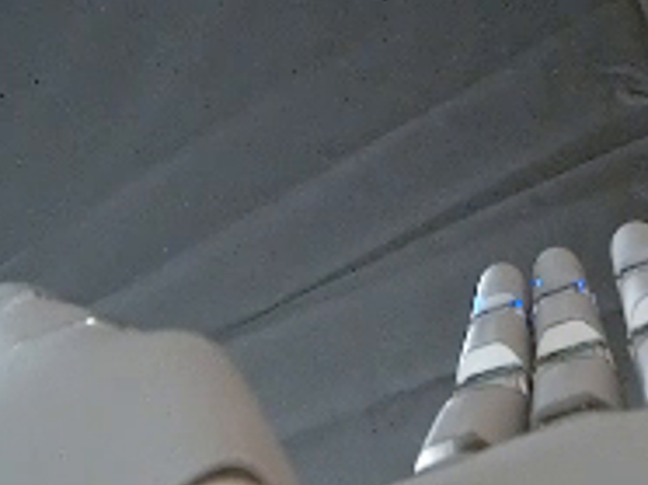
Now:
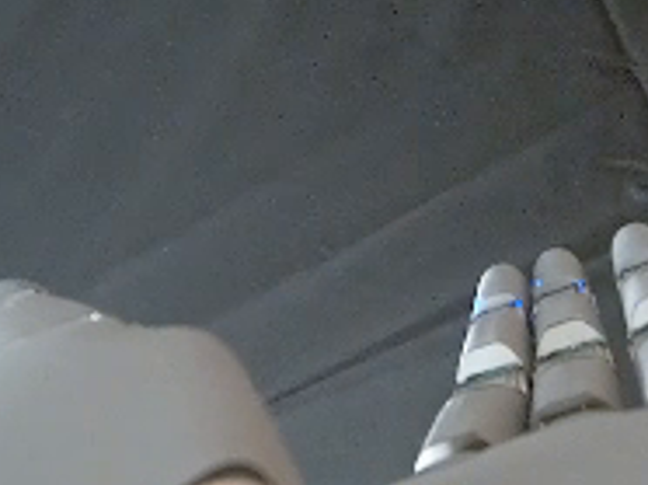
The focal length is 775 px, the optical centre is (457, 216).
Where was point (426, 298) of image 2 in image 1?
[429, 202]
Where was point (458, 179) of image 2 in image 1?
[455, 88]
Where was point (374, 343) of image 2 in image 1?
[378, 247]
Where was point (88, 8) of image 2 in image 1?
out of view
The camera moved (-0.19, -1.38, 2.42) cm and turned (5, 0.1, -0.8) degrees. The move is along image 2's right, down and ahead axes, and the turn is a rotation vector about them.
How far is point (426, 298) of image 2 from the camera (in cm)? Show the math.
Same point in image 1: (429, 202)
Lens distortion: small, but non-square pixels can throw off triangulation
Estimated depth ≈ 60.6 cm
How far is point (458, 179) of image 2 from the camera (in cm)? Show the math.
Same point in image 1: (455, 88)
Lens distortion: small, but non-square pixels can throw off triangulation
Estimated depth ≈ 62.3 cm
